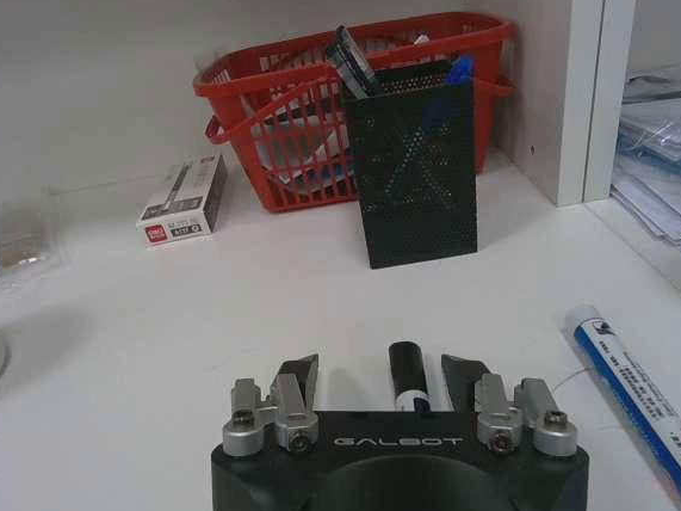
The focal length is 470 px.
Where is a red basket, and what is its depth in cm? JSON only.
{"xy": [273, 93], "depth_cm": 33.8}
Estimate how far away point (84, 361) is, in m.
0.279
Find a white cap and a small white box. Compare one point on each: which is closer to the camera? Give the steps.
White cap: pixel (583, 313), depth ≈ 22.6 cm
Small white box: pixel (183, 207), depth ≈ 39.7 cm
Compare the depths: 22.6 < 39.7
Closer to the camera: white cap
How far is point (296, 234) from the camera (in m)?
0.371
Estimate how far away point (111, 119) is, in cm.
51.4
